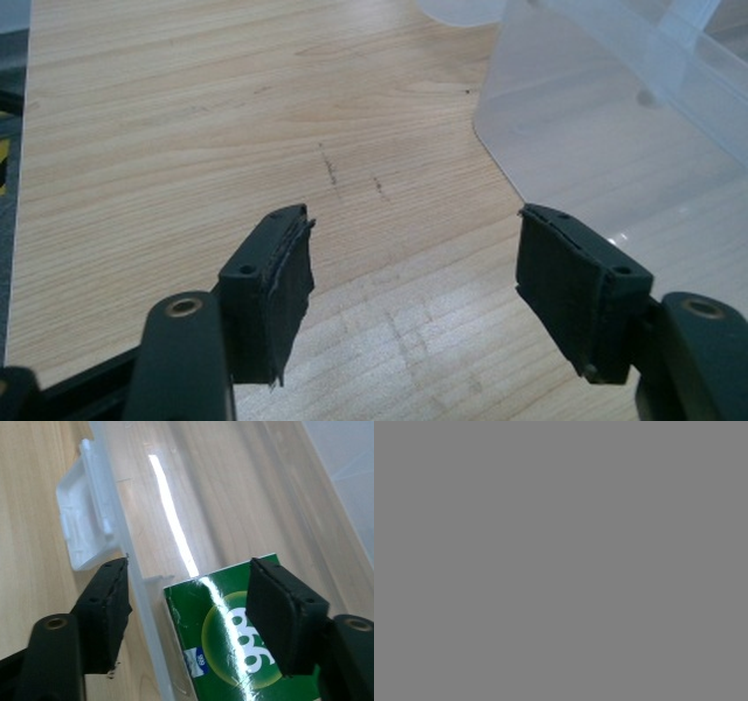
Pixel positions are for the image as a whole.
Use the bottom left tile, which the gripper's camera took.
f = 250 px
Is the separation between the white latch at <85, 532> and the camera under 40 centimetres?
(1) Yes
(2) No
1
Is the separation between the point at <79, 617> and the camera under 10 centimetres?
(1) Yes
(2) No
1
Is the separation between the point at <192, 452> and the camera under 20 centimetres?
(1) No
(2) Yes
1
